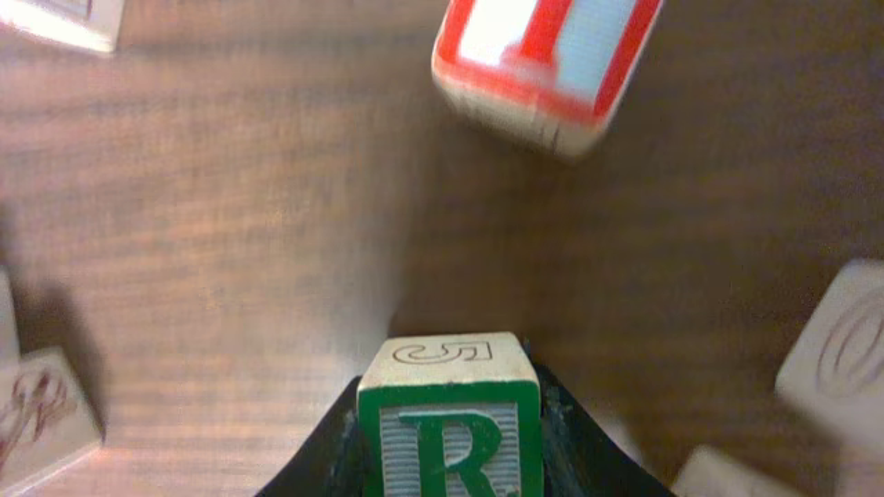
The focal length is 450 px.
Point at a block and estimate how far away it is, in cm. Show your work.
Location: (449, 387)
Endpoints: (360, 420), (539, 413)
Span in the image = sqrt((539 - 360)^2 + (420 - 413)^2) = 179 px
Actual span ≈ 2.9 cm
Depth = focal length * actual span / span in the image = 450 * 2.9 / 179 = 7.3 cm
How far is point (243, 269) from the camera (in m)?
0.113
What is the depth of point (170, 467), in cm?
12.1
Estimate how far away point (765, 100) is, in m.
0.089
